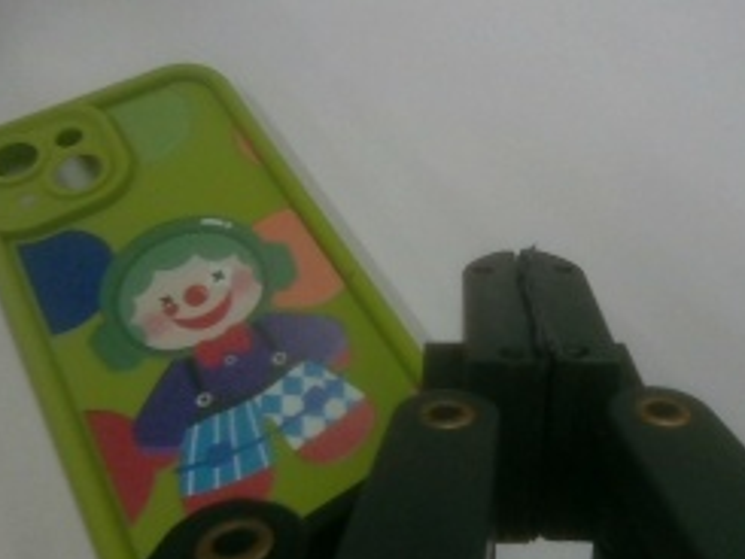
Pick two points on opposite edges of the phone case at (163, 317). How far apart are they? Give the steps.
Physical size: about 7.6 cm
Edge pixels: (30, 369), (347, 248)
Size in pixels = sqrt((347 - 30)^2 + (369 - 248)^2) = 339 px
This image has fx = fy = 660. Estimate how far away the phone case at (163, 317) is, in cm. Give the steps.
Depth = focal length * physical size / size in pixels = 660 * 7.6 / 339 = 14.8 cm
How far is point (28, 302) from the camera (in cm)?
15.4
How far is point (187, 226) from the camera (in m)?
0.168
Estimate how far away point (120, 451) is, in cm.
13.7
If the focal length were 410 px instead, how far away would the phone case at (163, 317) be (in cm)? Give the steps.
Depth = focal length * physical size / size in pixels = 410 * 7.6 / 339 = 9.2 cm
